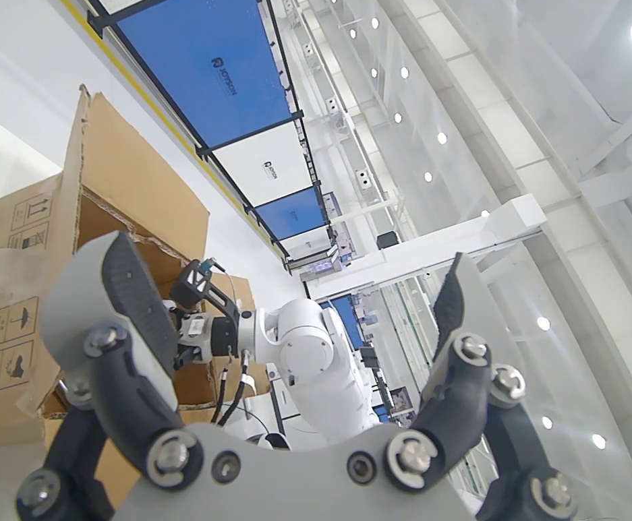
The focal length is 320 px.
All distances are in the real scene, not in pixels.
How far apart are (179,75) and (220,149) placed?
853 mm

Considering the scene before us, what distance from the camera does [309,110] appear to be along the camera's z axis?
604.8 centimetres

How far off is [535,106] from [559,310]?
2805mm

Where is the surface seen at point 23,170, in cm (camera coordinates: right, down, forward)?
(-44.3, -13.5, 43.2)

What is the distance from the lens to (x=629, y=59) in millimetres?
2963

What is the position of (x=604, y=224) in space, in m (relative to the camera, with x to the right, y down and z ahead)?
(3.501, -0.428, 3.937)

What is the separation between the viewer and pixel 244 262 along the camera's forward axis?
362.8cm

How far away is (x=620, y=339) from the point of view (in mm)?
3876

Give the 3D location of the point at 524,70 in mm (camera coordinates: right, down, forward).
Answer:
(2787, -2536, 4189)

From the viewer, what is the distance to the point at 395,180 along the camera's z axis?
6.457 m

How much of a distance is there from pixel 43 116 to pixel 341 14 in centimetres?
731.2

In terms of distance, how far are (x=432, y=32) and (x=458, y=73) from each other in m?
0.864

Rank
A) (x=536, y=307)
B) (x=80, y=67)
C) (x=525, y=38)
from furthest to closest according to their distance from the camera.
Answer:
(x=536, y=307) → (x=525, y=38) → (x=80, y=67)

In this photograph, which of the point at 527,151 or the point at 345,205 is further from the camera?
the point at 345,205

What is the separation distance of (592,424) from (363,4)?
26.583ft

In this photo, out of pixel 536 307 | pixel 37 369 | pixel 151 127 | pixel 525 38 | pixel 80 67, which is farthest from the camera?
pixel 536 307

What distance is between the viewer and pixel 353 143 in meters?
6.267

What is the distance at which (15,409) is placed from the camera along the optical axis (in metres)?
0.221

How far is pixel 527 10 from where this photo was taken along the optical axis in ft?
12.252

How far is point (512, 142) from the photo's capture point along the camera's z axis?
4.531 m

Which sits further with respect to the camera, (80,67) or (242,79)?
(242,79)

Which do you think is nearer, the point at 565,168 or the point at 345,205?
the point at 565,168

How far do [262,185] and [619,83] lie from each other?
155.94 inches
